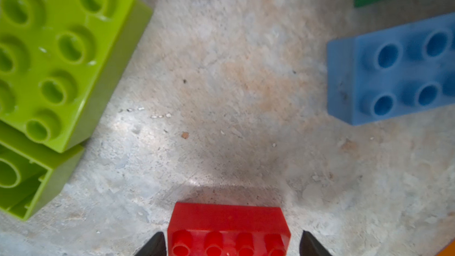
To drag the blue brick at pixel 422,65 away from the lime brick at pixel 72,22, should I pull it leftward in the picture? -> no
Measuring x from the photo's centre, increasing to the left, is the lime brick at pixel 72,22's horizontal error positive or negative? -> positive
With the camera's leftward direction counted as positive, is the sideways correction the gripper needs to line up with the blue brick at pixel 422,65 negative or positive? -> negative
